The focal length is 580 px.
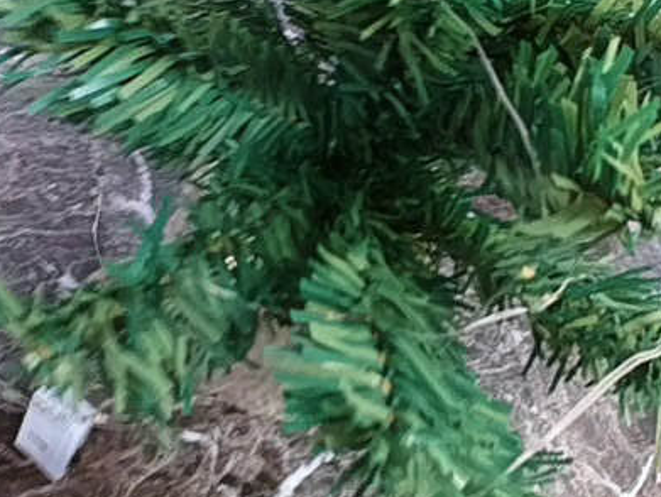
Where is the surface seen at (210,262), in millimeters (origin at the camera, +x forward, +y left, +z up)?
(117, 24, -3)

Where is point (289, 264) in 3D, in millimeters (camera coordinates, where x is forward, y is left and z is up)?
(134, 9, -4)

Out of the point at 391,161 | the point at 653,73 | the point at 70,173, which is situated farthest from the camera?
the point at 70,173

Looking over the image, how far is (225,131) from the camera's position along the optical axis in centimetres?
13.6

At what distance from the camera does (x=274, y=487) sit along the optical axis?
21.1 centimetres

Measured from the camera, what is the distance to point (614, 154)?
78 mm

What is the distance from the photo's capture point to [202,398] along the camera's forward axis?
219 mm

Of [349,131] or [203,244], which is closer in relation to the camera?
[203,244]

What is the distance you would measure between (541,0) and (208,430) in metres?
0.18

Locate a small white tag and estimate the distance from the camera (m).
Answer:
(51, 430), 0.162 m

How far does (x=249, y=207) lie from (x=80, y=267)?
0.12 metres

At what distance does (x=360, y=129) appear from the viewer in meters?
0.15

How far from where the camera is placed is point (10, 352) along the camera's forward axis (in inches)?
7.39

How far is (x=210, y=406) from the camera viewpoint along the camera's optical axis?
0.22 metres

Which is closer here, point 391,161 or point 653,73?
point 653,73

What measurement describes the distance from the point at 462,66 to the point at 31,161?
20.6 centimetres

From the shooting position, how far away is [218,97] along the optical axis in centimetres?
13.1

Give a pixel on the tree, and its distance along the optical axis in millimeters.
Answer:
(474,163), 130 millimeters

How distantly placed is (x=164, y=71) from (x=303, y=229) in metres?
0.05
